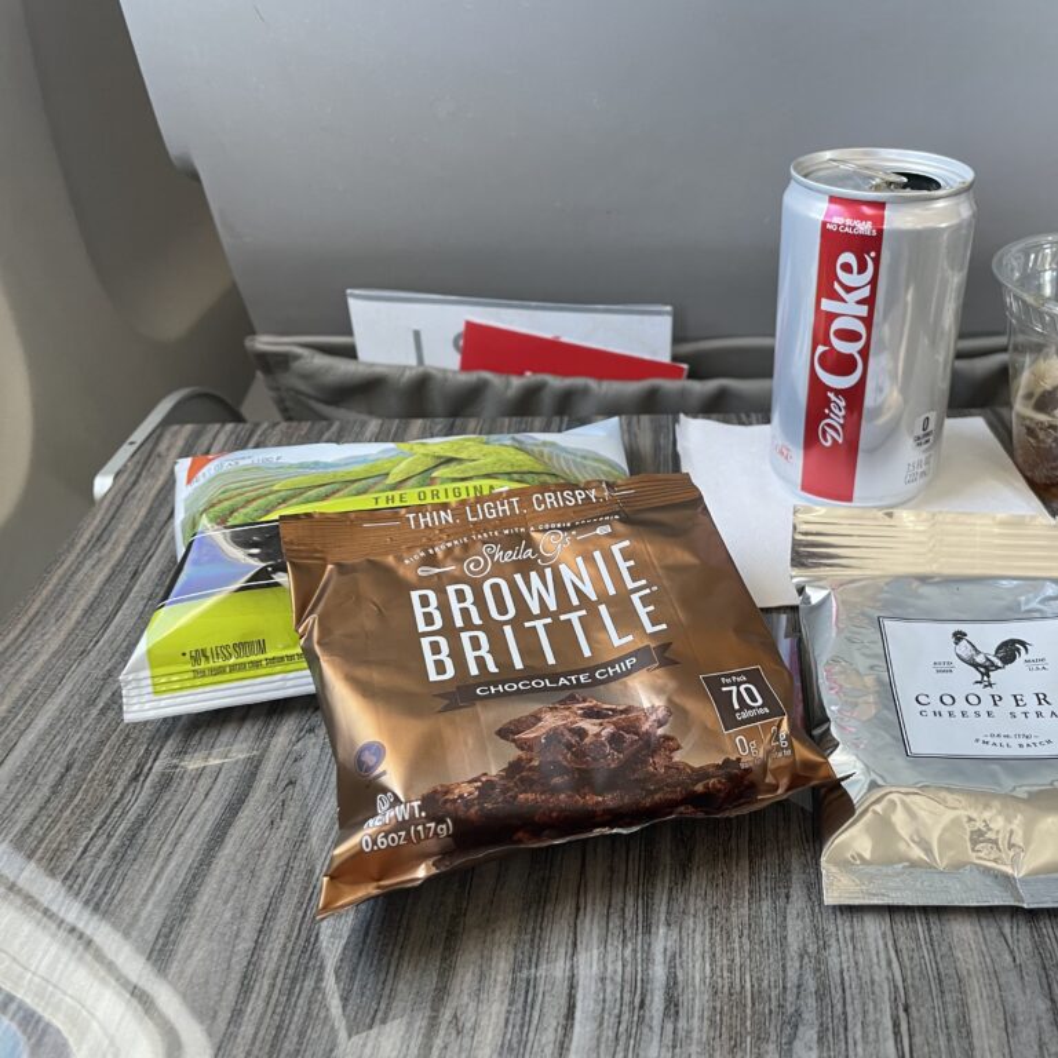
The real-world length of the diet coke can at pixel x=868, y=321 comes to approximately 10.0 centimetres.
The span of the diet coke can at pixel x=868, y=321 from edge to edge is 5.0 centimetres.
Out of the diet coke can at pixel x=868, y=321 and the white card at pixel x=448, y=325, closest to the camera is the diet coke can.
The 3D distance between the white paper napkin at pixel x=772, y=502 and the white card at pixel x=448, y=325 comes to 14.1 centimetres.
